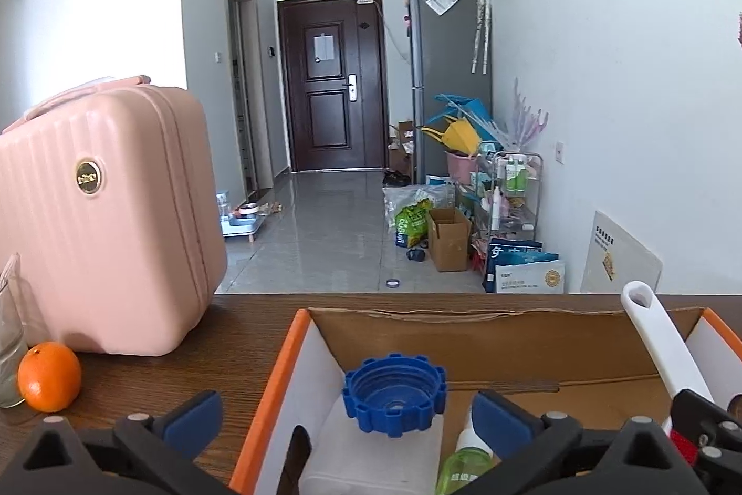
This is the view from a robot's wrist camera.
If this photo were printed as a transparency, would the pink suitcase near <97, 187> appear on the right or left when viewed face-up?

left

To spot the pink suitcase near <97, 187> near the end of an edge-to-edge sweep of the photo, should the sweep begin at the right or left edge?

right

